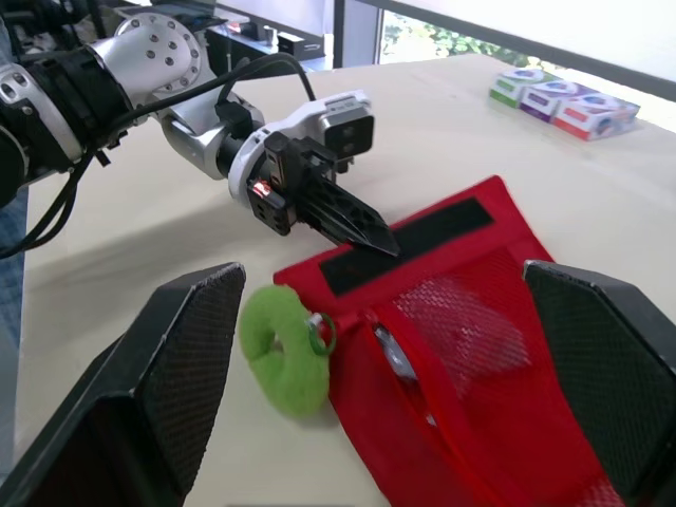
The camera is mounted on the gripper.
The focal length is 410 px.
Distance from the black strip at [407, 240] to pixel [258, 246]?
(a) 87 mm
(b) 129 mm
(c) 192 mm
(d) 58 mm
b
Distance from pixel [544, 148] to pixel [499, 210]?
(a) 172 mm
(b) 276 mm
b
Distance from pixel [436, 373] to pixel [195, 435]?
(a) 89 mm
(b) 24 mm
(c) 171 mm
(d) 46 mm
c
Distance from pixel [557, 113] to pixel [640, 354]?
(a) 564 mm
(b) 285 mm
a
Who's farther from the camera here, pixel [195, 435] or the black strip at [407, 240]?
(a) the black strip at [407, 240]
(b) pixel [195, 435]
a
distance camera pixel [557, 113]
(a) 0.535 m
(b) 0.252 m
a
